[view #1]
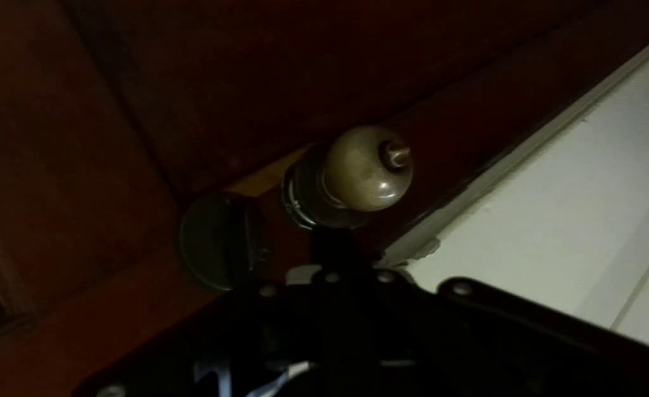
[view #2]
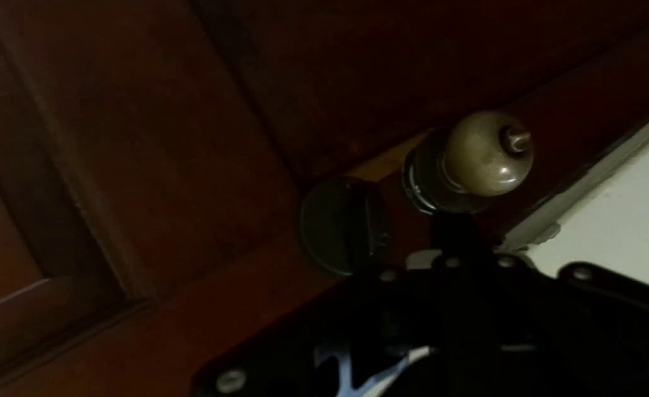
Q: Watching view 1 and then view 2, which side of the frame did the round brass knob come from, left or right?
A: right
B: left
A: B: left
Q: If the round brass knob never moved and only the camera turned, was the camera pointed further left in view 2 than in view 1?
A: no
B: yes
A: B: yes
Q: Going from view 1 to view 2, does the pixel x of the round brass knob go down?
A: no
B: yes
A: A: no
